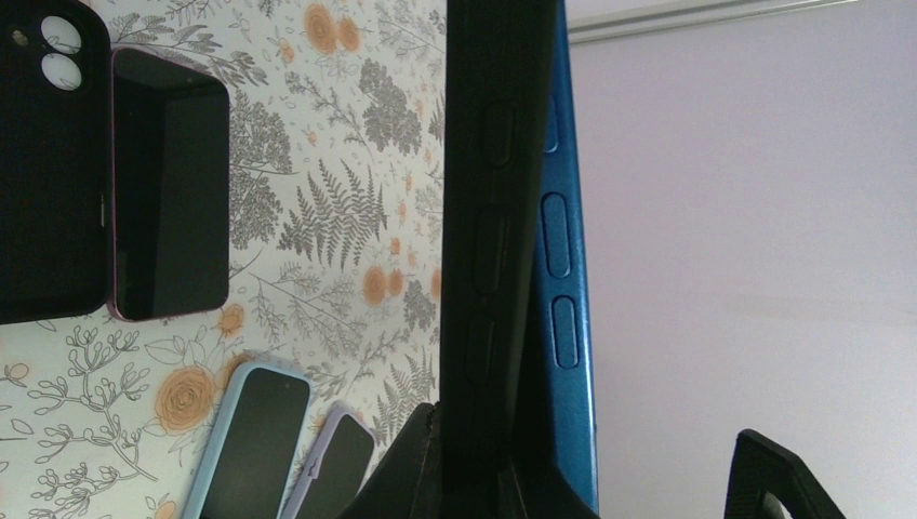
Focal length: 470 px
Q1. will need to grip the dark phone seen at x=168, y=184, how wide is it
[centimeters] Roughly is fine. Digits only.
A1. 7

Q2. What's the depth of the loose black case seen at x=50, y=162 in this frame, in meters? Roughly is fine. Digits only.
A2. 0.22

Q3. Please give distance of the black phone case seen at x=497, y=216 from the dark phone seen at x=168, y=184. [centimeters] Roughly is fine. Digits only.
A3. 27

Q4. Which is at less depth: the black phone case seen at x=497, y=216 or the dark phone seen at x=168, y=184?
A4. black phone case

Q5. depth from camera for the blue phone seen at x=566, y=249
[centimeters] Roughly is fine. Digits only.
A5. 7

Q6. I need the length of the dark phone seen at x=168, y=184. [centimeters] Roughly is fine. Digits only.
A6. 14

